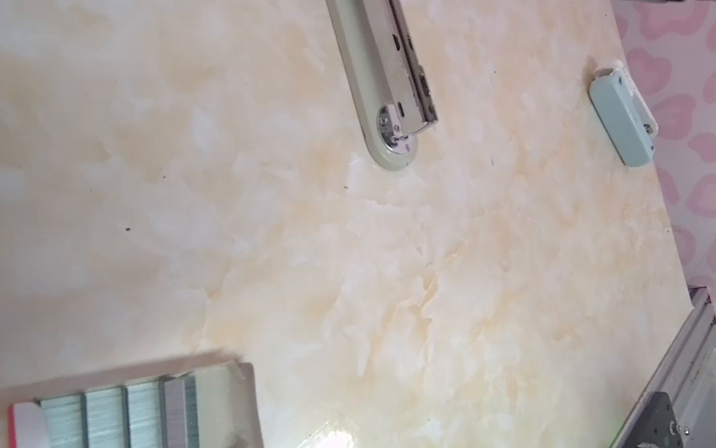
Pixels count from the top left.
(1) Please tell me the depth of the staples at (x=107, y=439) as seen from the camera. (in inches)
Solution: 6.7 inches
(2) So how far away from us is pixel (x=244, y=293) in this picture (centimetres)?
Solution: 21.1 centimetres
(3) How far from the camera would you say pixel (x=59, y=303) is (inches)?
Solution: 6.8 inches
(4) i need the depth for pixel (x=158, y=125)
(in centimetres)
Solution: 20.5 centimetres
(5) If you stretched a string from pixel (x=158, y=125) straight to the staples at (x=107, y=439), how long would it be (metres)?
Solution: 0.120 metres
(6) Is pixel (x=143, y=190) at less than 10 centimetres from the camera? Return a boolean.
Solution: False
